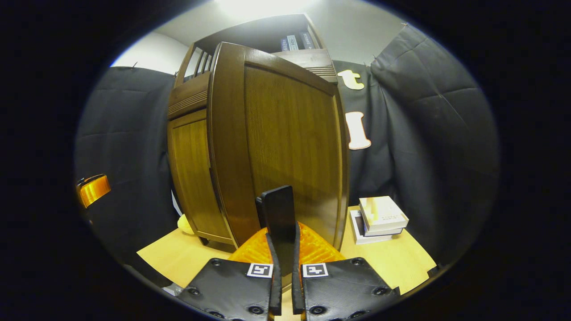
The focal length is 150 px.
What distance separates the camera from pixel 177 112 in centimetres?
34.4

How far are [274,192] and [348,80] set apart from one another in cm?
131.0

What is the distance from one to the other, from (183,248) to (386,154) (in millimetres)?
1430

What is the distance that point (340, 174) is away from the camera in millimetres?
305

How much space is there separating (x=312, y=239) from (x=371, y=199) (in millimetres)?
701

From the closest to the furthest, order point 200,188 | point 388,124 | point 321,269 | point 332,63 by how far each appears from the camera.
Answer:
1. point 321,269
2. point 332,63
3. point 200,188
4. point 388,124

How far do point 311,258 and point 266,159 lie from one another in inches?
4.44

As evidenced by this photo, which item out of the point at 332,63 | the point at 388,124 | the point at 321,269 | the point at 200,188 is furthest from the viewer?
the point at 388,124

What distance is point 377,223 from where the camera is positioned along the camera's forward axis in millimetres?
419

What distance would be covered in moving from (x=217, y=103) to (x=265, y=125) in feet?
0.193

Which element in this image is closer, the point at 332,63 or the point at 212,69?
the point at 212,69

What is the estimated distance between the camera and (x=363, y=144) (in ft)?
3.126

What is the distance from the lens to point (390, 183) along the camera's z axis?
34.55 inches

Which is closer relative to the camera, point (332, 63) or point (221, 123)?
point (221, 123)

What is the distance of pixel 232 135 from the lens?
0.116 m

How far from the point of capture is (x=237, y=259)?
7.1cm

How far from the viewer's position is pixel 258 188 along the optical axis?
0.141 meters

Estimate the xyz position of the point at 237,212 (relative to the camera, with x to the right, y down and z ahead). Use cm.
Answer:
(-4.7, 5.2, 12.0)

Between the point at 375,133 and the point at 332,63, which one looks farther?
the point at 375,133

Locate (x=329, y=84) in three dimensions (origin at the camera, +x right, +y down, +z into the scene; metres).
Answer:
(0.094, -0.198, 0.258)

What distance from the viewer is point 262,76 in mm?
135

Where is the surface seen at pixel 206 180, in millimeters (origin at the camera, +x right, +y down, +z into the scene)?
(-241, 58, 375)

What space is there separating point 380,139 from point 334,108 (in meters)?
0.890
